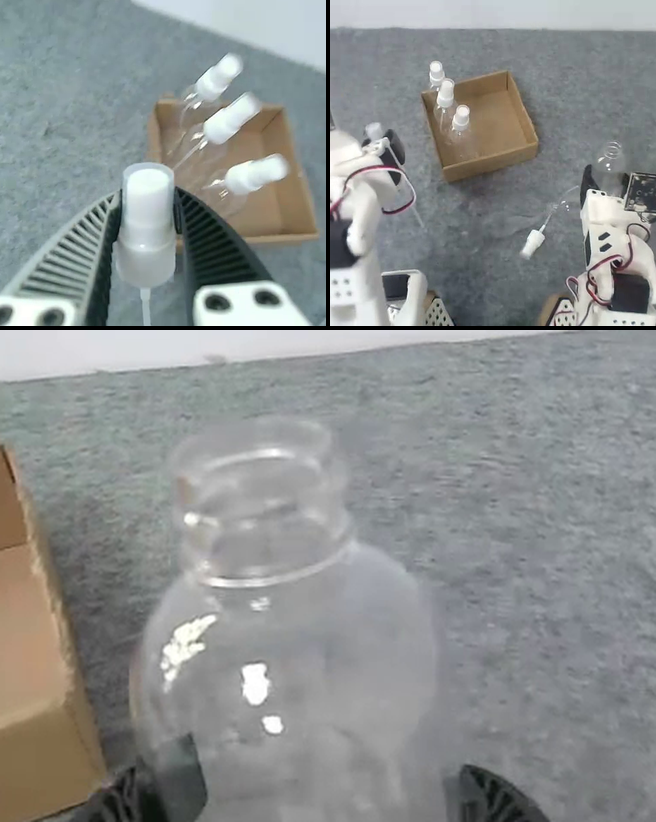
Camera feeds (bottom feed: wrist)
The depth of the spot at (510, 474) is 389 mm.
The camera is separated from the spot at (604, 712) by 282 mm.
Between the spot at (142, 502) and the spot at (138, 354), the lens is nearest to the spot at (142, 502).
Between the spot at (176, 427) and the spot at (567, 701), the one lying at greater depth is the spot at (176, 427).
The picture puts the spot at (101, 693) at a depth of 305 mm.
